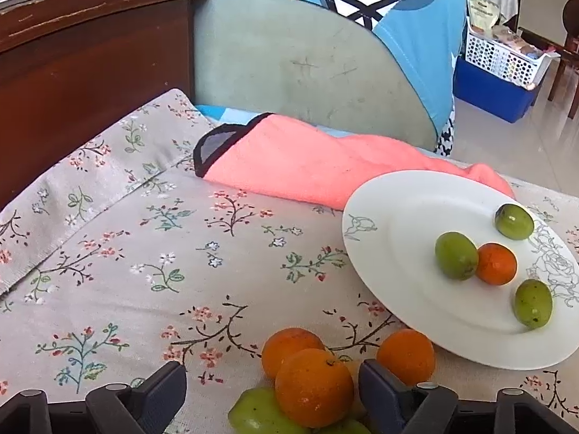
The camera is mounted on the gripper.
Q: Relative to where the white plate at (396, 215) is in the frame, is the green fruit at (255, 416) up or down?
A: down
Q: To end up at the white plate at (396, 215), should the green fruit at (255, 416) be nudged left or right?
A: right
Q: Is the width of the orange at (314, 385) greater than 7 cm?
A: no
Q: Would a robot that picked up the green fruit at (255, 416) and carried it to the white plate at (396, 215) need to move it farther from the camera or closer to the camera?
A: farther
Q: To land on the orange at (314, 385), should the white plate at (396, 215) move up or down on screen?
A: down
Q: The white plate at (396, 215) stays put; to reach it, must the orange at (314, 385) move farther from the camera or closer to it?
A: farther
